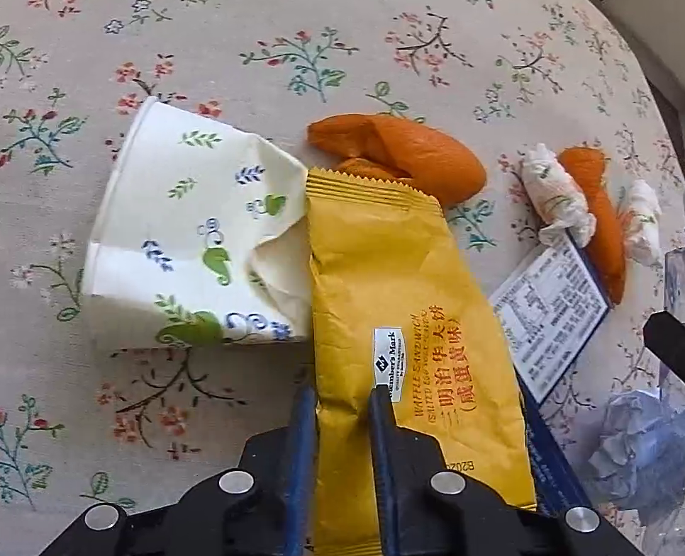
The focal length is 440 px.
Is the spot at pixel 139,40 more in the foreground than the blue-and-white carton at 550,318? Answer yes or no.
yes
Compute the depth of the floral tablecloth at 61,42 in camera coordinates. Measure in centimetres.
15.7 cm or so.
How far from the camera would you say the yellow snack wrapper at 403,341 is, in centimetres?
Roughly 14.0 cm from the viewpoint.
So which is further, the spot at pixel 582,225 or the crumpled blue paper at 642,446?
The spot at pixel 582,225, it's more distant.
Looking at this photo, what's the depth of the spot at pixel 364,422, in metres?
Roughly 0.122 m.
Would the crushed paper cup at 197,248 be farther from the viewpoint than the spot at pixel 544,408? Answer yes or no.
no
